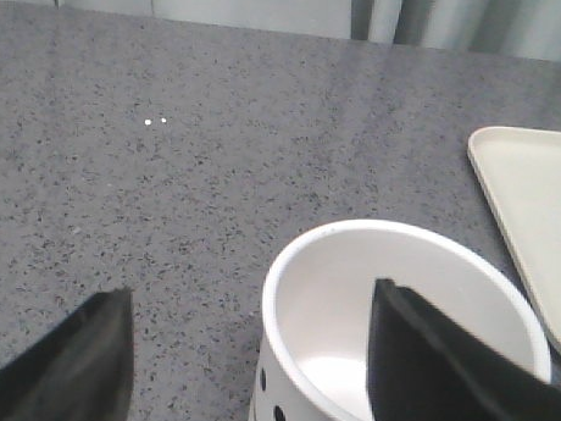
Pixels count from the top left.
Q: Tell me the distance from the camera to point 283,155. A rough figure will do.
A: ~40 centimeters
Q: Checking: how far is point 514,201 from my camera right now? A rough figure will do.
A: ~39 centimeters
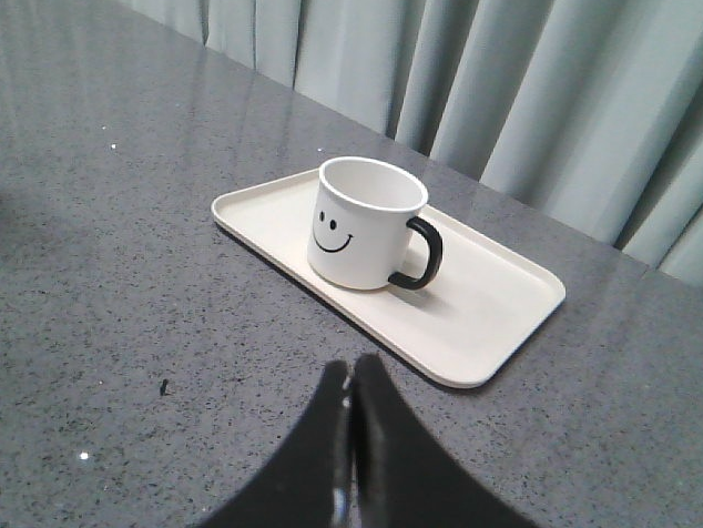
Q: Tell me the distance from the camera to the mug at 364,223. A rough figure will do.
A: ~43 centimeters
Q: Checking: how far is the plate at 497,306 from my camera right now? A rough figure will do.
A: ~50 centimeters
